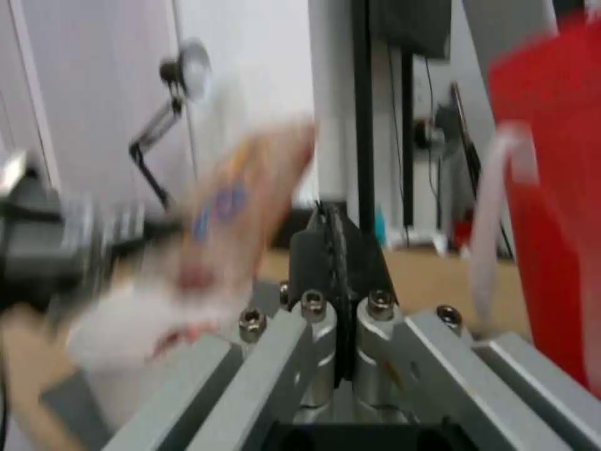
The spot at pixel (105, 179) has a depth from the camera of 1156 millimetres.
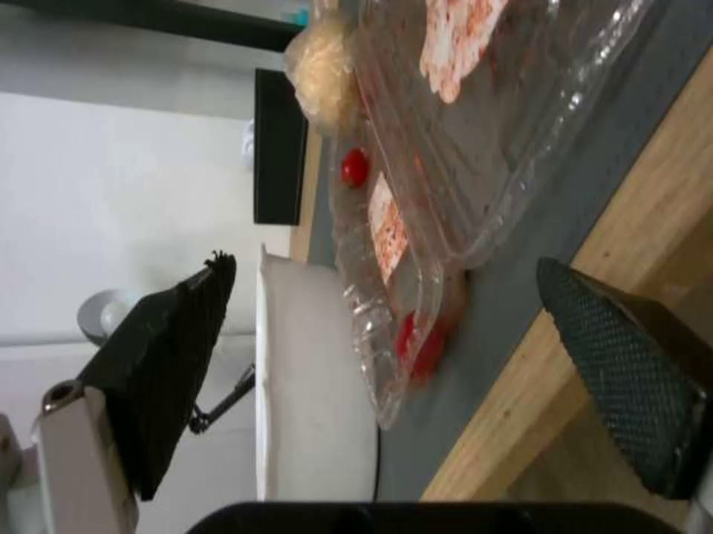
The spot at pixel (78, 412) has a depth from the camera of 66 millimetres.
